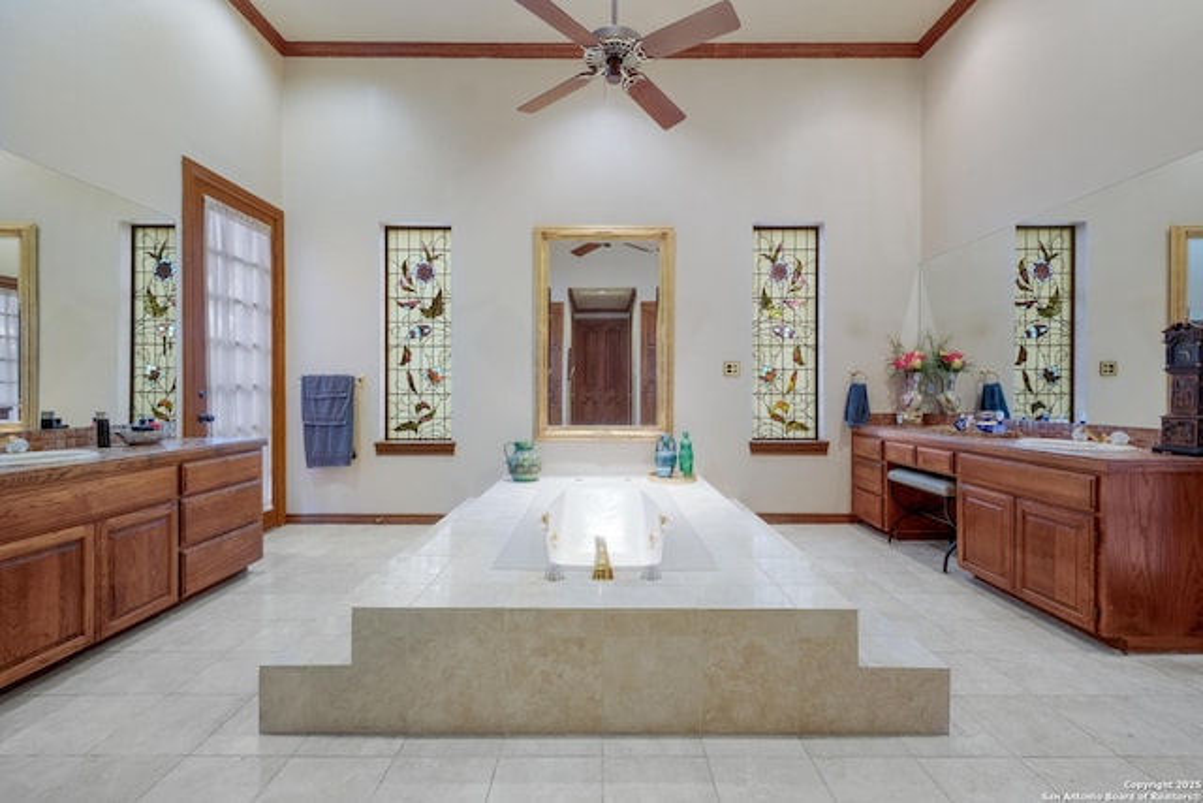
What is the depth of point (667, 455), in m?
3.992
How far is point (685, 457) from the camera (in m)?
3.994
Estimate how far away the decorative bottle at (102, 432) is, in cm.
263.9
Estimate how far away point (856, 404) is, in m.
4.168
